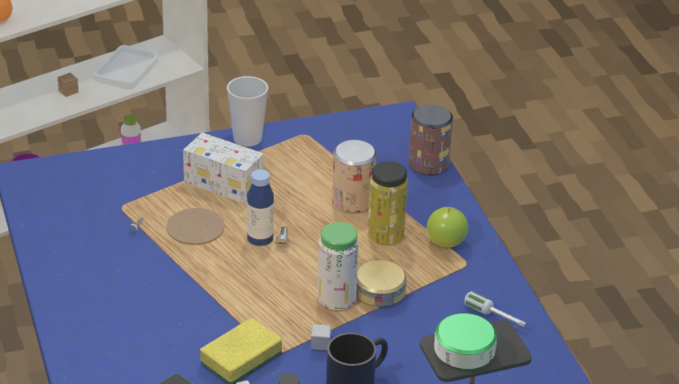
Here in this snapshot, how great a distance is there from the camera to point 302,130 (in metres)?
3.199

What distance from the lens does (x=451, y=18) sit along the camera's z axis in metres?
4.721

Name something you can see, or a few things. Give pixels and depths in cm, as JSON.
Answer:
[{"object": "jar", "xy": [337, 266], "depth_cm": 272.2}, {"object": "screwdriver", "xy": [488, 307], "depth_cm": 277.5}]

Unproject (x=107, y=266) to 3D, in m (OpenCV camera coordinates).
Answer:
(-0.386, 0.125, 2.861)

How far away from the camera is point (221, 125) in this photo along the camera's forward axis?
4.269 m

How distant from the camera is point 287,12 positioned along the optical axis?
15.482ft

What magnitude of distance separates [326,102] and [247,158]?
1.385m

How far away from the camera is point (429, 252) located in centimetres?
291.4

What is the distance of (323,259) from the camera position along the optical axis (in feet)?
8.954

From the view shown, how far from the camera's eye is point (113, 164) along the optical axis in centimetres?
309.5

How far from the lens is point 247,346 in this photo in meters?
2.661

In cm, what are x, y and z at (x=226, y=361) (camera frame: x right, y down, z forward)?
(-17.3, 25.9, 263.3)

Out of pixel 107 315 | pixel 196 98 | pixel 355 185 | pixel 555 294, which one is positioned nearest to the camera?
pixel 107 315

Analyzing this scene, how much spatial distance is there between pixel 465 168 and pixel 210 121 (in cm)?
64.9

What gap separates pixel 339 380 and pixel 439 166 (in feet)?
2.046

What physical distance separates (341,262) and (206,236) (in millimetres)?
309

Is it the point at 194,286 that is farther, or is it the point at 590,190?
the point at 590,190

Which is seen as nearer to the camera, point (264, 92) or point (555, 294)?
point (264, 92)
